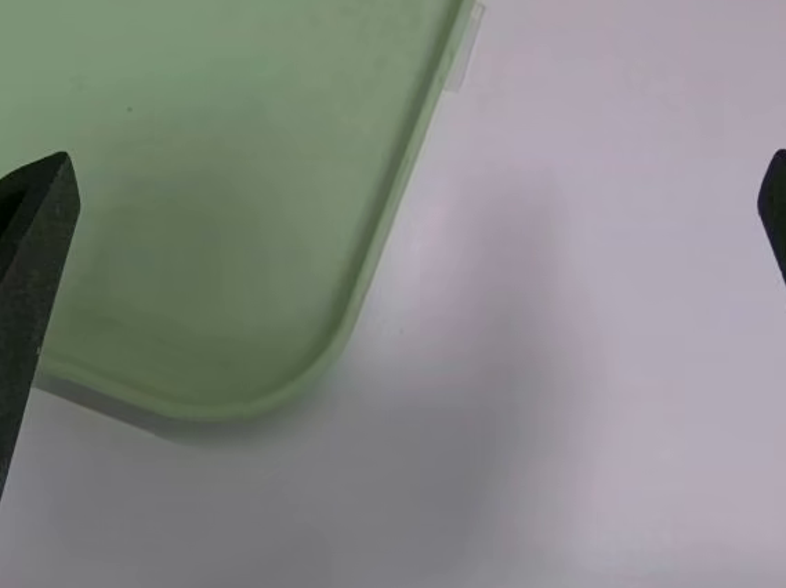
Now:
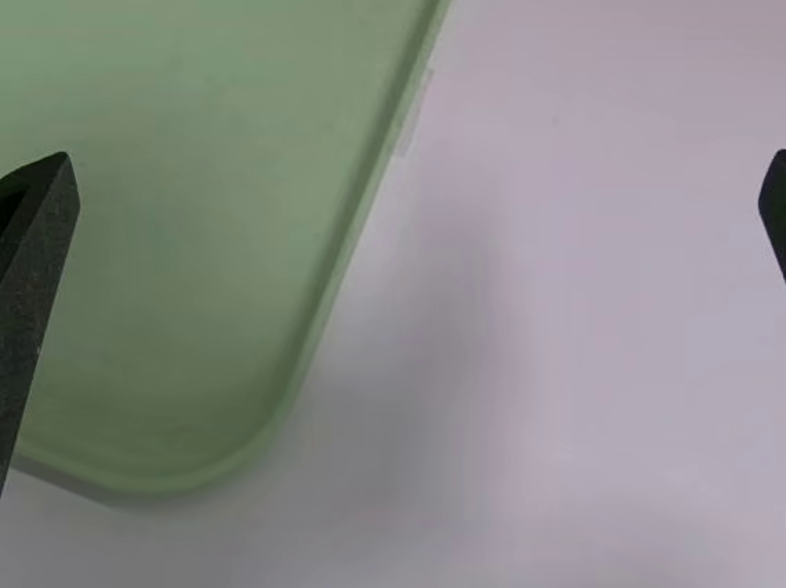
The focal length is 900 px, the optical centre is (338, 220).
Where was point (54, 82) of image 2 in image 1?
[105, 32]
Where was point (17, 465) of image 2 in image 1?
[75, 398]
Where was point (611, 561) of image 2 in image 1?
[678, 491]
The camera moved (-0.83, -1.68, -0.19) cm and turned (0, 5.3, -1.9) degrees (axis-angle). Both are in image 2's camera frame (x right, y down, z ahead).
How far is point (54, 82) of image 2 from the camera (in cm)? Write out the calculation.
Match in image 1: (105, 32)
Lens distortion: small
With the camera's turn undone = (105, 32) rotated by (0, -5.3, 1.9) degrees = (20, 17)
Parallax in y = 17 - 82 = -65 px
Pixels from centre = 17 - 220 = -203 px
Depth = (focal length × move down - pixels from centre × move ahead) / parallax = (900 × (-1.68) - (-203) × (-0.19)) / (-65) = (-1512 - 38.57) / (-65) = -1550.57 / (-65) = 23.9 cm
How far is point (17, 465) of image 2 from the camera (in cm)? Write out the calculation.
Match in image 1: (75, 398)
Lens distortion: small
With the camera's turn undone = (75, 398) rotated by (0, -5.3, 1.9) degrees = (-24, 393)
Parallax in y = 393 - 465 = -72 px
Pixels from centre = 393 - 220 = 173 px
Depth = (focal length × move down - pixels from centre × move ahead) / parallax = (900 × (-1.68) - 173 × (-0.19)) / (-72) = (-1512 - (-32.87)) / (-72) = -1479.13 / (-72) = 20.5 cm
